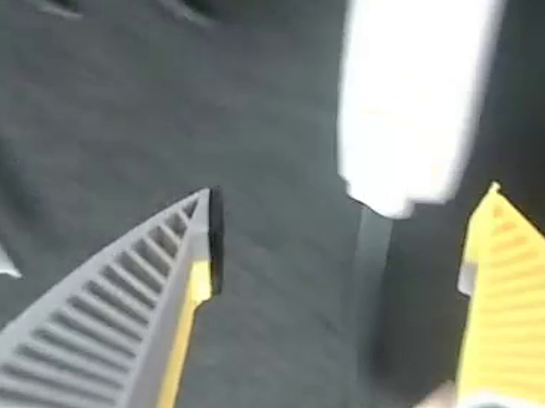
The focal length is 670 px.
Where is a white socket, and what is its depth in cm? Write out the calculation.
Position in the image: (414, 71)
Edges: (340, 74), (484, 89)
Apparent span = sqrt((484 - 340)^2 + (89 - 74)^2) = 145 px
True span ≈ 3.5 cm
Depth = focal length * true span / apparent span = 670 * 3.5 / 145 = 16.2 cm
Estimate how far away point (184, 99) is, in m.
0.171
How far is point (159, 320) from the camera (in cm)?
9.7
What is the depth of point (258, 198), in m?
0.177
